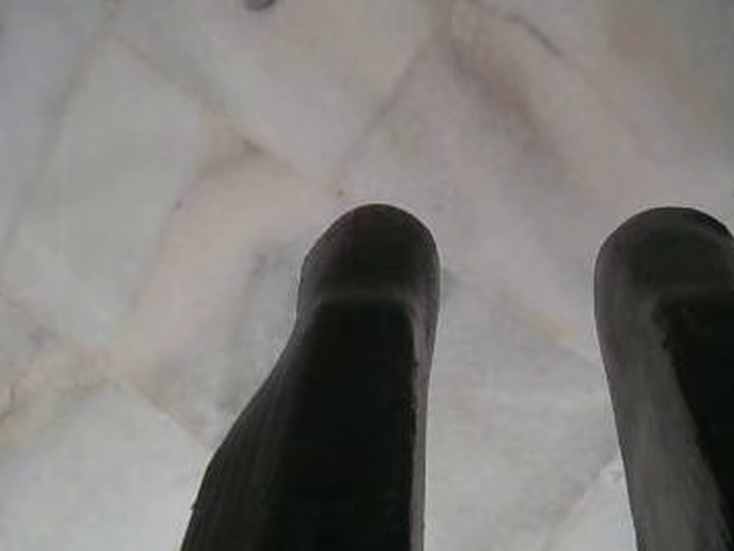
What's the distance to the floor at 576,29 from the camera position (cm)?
Looks like 64.5 cm.
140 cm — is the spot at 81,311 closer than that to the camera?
yes
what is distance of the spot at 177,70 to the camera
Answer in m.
It's roughly 0.752 m from the lens.
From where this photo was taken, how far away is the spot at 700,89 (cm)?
Depth: 61.8 cm.
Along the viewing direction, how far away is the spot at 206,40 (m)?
The depth is 0.743 m.
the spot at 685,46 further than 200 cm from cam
no
